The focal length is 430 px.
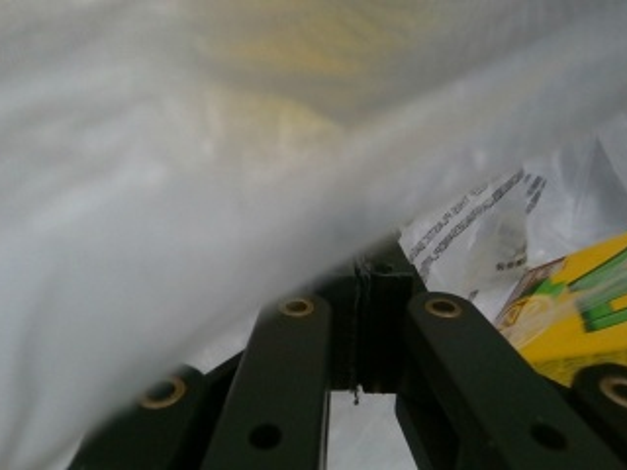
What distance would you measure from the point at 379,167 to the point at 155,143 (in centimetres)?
8.9

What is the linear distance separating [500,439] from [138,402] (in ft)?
0.14

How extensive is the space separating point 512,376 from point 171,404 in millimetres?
44

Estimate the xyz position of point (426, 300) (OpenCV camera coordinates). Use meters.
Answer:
(0.020, 0.011, 0.074)

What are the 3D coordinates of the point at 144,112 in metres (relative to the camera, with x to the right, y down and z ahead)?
(-0.069, -0.050, 0.169)

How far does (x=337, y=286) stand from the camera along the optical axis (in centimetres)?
8.1

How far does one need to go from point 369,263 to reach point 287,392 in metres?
0.04

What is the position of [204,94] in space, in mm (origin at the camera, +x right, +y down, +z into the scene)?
(-46, -59, 176)

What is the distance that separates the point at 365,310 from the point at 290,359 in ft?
0.08

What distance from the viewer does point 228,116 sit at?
17.5cm

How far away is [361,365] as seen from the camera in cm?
8.1

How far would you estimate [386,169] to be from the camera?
6.60 inches

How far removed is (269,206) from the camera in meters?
0.16

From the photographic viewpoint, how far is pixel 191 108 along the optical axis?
17.4cm

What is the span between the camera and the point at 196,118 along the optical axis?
173 millimetres

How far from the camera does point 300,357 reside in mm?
61

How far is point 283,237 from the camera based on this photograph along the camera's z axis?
15.0 centimetres
